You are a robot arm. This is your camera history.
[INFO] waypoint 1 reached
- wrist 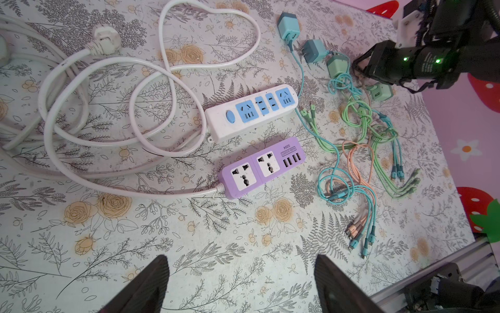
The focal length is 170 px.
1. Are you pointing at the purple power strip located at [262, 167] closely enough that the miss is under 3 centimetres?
Nope.
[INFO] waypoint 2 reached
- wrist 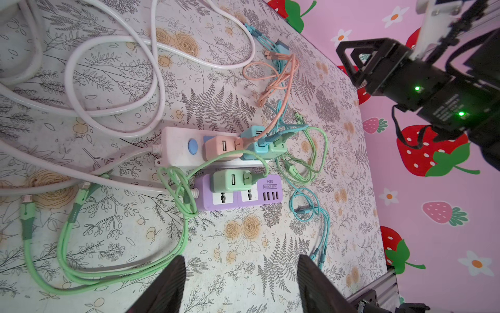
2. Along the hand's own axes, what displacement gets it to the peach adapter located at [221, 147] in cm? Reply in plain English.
2.3 centimetres to the left, 0.7 centimetres up and 14.2 centimetres forward in the hand's frame.
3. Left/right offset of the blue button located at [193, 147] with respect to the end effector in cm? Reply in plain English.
Close to 6.5 centimetres to the left.
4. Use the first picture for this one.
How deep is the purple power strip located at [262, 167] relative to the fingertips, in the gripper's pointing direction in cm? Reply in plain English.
It's 19.4 centimetres.
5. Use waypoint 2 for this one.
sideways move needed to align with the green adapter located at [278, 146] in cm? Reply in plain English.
6.1 centimetres to the right, approximately.
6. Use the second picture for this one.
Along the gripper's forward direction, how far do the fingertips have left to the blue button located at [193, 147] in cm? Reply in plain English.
That'd be 16.6 centimetres.
